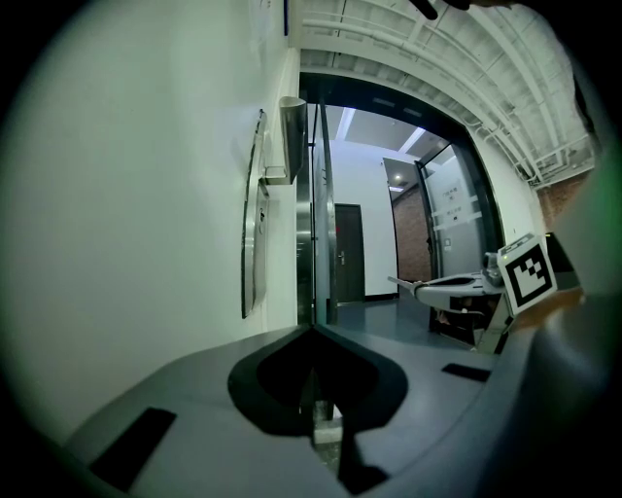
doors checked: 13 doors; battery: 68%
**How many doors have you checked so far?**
13 doors

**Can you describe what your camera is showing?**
A fisheye view of an indoor space with a pale wall on the left, an open doorway leading to a dark door and a brick wall, a white ribbed ceiling, and a black-and-white square marker on the right.

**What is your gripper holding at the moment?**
Nothing that can be seen

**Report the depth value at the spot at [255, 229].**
Roughly 18.3 centimeters.

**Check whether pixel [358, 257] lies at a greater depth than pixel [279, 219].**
Yes

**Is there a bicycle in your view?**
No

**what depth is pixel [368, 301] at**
About 306.3 centimeters.

